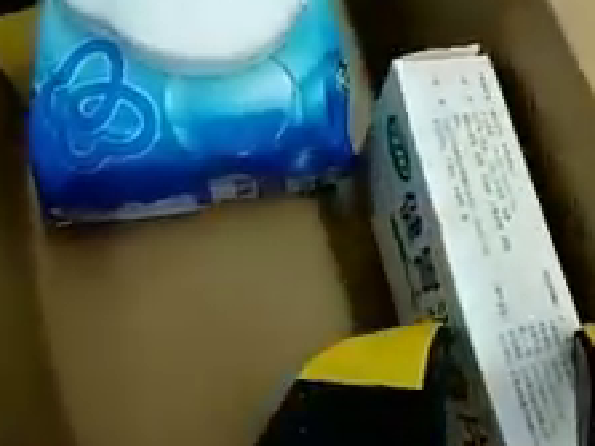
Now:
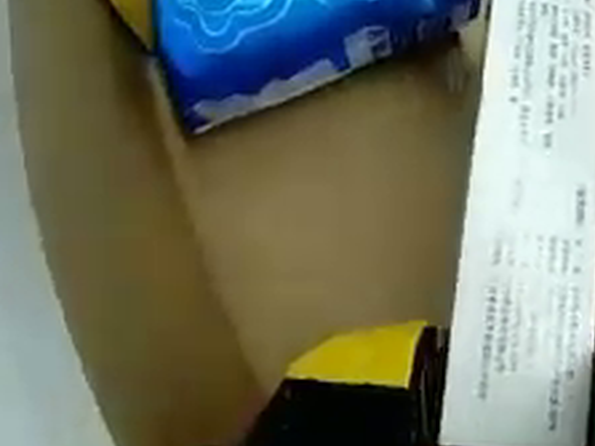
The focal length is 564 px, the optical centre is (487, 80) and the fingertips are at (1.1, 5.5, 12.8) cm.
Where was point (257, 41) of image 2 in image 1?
[118, 170]
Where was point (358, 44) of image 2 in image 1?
[223, 187]
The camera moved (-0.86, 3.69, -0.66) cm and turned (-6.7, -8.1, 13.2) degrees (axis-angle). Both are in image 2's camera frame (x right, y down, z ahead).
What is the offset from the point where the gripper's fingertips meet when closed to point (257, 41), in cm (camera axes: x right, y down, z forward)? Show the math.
In image 1: (118, 170)
Lens distortion: too large to triangulate
Depth ~ 13.9 cm
Right of the camera ~ -6.0 cm
Down from the camera ~ -1.0 cm
From the fingertips = (right, down, depth) - fingertips = (-6.0, -1.0, 13.9) - (1.1, 5.5, 12.8) = (-7.1, -6.5, 1.1) cm
Between the fingers? no
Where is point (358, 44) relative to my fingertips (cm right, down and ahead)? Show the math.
In image 1: (223, 187)
Lens distortion: too large to triangulate
Depth ~ 16.4 cm
Right of the camera = (x - centre x) * depth / focal length = (358 - 487) * 16.4 / 564 = -3.8 cm
Down from the camera = (y - centre y) * depth / focal length = (44 - 80) * 16.4 / 564 = -1.0 cm
From the fingertips = (right, down, depth) - fingertips = (-3.8, -1.0, 16.4) - (1.1, 5.5, 12.8) = (-4.9, -6.5, 3.6) cm
Between the fingers? no
